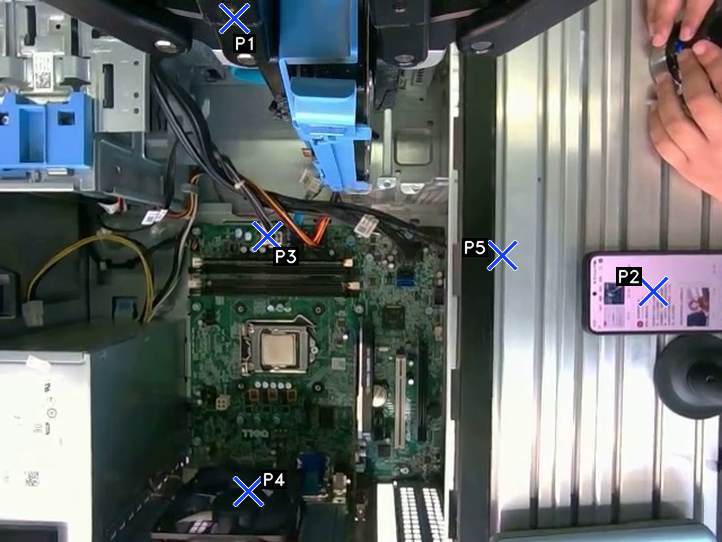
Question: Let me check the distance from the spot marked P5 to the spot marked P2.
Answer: My estimate is 0.145m.

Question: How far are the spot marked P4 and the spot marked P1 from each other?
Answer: 0.346m or so.

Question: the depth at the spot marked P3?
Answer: Approximately 0.398m.

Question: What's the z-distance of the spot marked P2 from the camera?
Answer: About 0.419m from the camera.

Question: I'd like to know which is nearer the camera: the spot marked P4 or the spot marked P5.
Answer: It looks like the spot marked P4 is nearer.

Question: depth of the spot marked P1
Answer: I'd say 0.092m.

